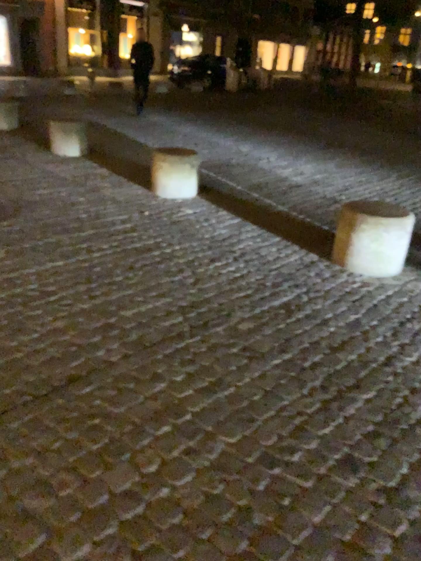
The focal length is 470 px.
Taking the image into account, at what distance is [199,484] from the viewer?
1.59 meters

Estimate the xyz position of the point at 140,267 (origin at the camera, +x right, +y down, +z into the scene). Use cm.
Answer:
(-47, -5, 319)

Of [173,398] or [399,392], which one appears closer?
[173,398]

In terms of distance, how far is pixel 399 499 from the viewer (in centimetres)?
159

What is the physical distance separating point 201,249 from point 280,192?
175 cm

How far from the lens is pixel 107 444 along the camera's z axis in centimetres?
172

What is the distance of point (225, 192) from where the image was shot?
4926 millimetres

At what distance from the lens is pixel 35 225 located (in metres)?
3.78

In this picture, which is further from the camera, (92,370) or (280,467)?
(92,370)

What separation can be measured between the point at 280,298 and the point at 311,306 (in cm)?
20

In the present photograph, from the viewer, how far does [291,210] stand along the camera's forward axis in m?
4.64

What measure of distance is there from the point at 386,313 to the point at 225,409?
1.41 meters

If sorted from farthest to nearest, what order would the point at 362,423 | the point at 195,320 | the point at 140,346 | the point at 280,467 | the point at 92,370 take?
the point at 195,320 > the point at 140,346 > the point at 92,370 > the point at 362,423 > the point at 280,467

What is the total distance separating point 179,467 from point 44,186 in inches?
155

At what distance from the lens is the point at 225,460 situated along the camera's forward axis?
1.70m

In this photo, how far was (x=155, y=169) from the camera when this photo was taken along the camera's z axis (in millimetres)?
4828

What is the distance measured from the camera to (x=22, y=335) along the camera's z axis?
2.33m

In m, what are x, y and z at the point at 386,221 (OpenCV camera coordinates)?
(1.22, -0.37, 3.28)

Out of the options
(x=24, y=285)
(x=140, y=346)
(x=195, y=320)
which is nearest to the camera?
(x=140, y=346)

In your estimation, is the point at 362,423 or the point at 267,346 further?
the point at 267,346

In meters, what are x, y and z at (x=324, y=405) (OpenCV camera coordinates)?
(0.49, 0.56, 2.01)

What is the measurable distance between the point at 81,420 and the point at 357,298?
6.34ft

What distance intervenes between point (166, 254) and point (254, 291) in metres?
0.80
